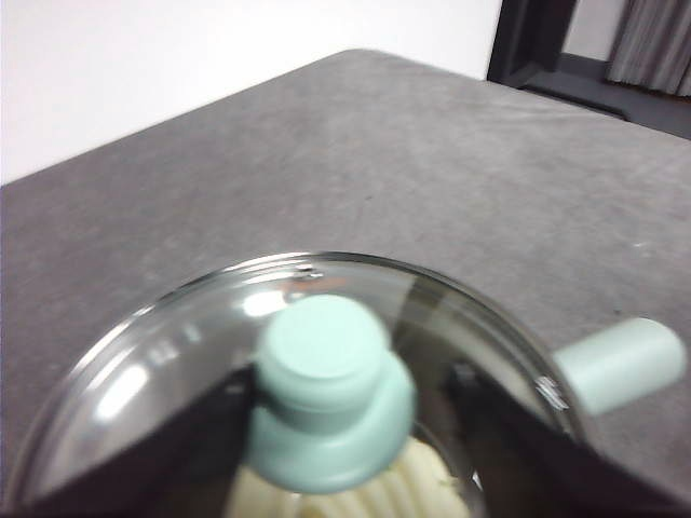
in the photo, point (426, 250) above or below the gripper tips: above
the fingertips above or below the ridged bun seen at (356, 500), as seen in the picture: above
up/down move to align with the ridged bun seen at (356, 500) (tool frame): down: 0.047 m
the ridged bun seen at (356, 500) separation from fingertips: 0.047 m
